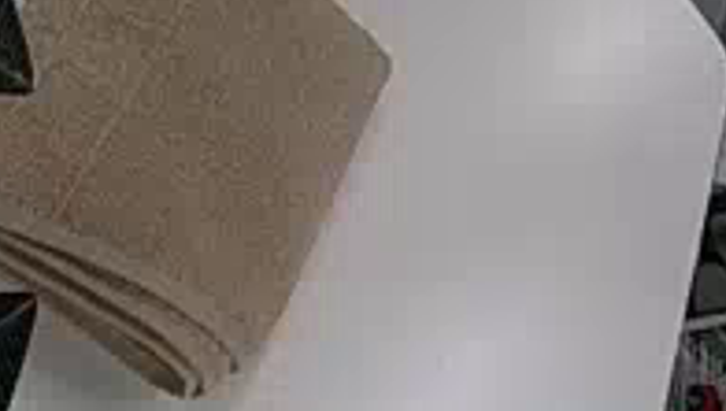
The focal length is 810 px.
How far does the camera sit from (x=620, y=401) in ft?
1.603

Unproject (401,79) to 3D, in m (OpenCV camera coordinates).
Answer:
(0.021, -0.071, 0.453)

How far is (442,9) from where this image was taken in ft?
1.629

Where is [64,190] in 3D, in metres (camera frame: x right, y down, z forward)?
(-0.102, -0.005, 0.270)

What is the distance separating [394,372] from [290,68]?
152mm

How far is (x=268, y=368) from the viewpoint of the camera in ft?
1.119

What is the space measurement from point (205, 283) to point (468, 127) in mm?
235

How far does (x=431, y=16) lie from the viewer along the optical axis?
487mm

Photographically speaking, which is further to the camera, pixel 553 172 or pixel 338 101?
pixel 553 172

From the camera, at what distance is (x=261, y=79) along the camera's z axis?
0.325 meters

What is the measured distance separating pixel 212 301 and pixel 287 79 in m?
0.101

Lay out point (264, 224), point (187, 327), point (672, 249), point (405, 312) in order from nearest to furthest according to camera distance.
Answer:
point (187, 327) → point (264, 224) → point (405, 312) → point (672, 249)

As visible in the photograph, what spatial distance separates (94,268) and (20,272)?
0.090 feet

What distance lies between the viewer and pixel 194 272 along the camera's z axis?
28.6 cm

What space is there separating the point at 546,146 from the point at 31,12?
1.119 ft

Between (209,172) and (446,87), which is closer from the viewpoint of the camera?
(209,172)

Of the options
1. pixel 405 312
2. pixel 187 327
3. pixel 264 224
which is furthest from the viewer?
pixel 405 312

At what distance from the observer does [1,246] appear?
0.851 ft

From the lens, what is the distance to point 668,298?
558 millimetres

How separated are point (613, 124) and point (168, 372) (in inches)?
15.98

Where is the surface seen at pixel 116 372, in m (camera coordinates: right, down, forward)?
(-0.093, 0.063, 0.298)

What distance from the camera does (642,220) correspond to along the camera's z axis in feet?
1.864

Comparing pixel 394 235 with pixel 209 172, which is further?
pixel 394 235
